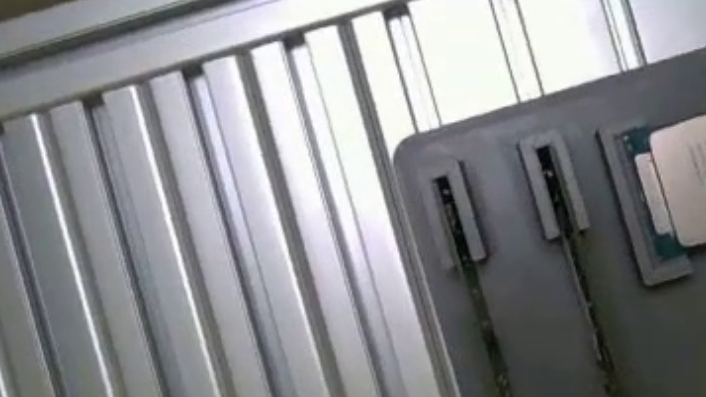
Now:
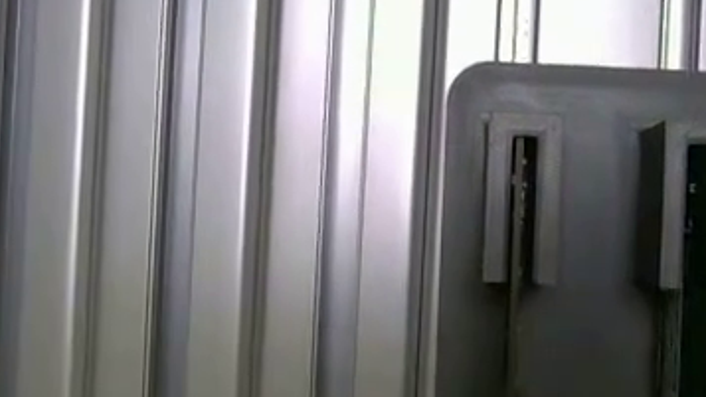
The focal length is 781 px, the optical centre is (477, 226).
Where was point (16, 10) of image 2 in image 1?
[119, 204]
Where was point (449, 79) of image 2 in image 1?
[391, 156]
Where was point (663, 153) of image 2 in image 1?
[523, 158]
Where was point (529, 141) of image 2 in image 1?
[442, 180]
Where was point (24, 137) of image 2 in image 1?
[149, 278]
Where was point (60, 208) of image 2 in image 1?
[185, 314]
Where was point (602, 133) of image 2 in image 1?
[493, 156]
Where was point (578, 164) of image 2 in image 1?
[485, 180]
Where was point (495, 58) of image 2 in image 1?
[415, 131]
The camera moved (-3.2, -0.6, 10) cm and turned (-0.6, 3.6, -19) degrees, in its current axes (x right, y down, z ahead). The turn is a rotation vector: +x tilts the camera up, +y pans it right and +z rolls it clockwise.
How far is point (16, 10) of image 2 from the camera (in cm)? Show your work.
Match in image 1: (119, 204)
Lens distortion: small
With the camera's turn undone = (119, 204) rotated by (0.6, -3.6, 19) degrees = (87, 68)
Shift in x = 87 - 16 = 71 px
Pixels from centre = 87 - 477 = -390 px
Depth = (focal length * move right - pixels from centre * move ahead) / shift = (781 * (-3.2) - (-390) * 10) / 71 = (-2499.2 - (-3900)) / 71 = 1400.8 / 71 = 19.7 cm
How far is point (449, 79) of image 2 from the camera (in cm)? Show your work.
Match in image 1: (391, 156)
Lens distortion: small
With the camera's turn undone = (391, 156) rotated by (0.6, -3.6, 19) degrees = (371, 115)
Shift in x = 371 - 449 = -78 px
Pixels from centre = 371 - 477 = -106 px
Depth = (focal length * move right - pixels from centre * move ahead) / shift = (781 * (-3.2) - (-106) * 10) / (-78) = (-2499.2 - (-1060)) / (-78) = -1439.2 / (-78) = 18.5 cm
